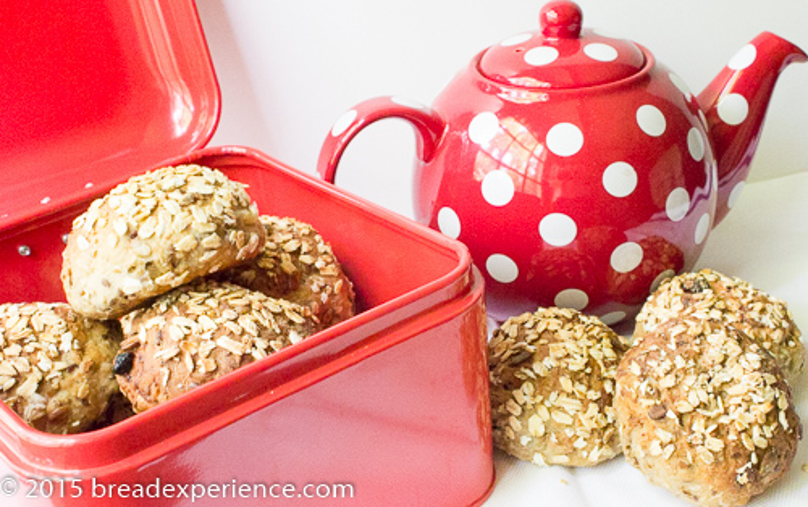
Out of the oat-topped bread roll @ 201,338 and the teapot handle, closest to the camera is the oat-topped bread roll.
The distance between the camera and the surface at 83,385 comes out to 56cm.
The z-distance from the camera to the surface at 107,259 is 55cm.
